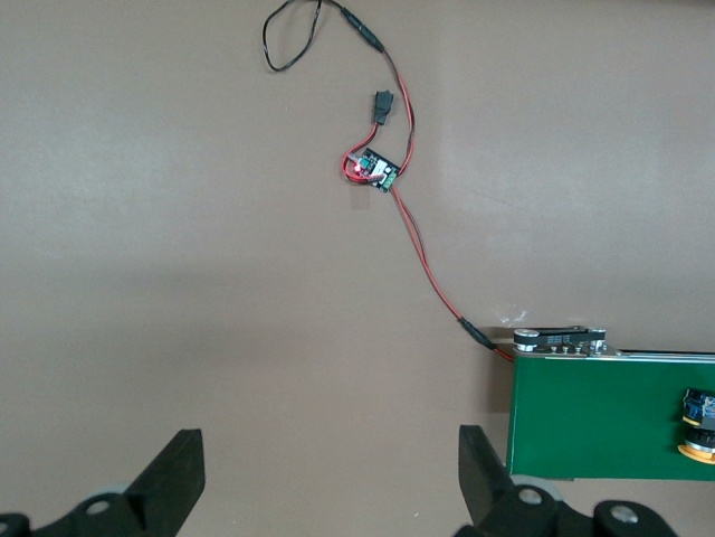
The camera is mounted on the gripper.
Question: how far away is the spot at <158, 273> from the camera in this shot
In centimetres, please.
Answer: 54.9 centimetres

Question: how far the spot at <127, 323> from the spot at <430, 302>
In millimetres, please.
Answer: 392 millimetres

